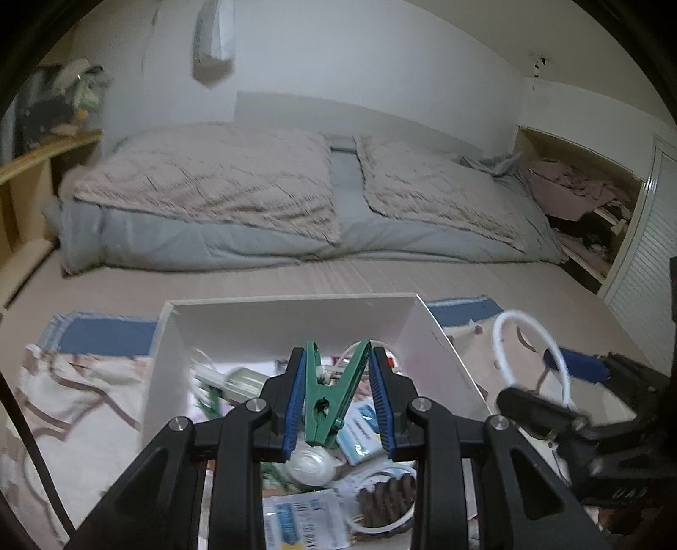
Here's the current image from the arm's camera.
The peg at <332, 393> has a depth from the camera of 10.2 centimetres.
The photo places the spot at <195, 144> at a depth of 55.0 centimetres.
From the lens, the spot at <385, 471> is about 22.6 centimetres away.
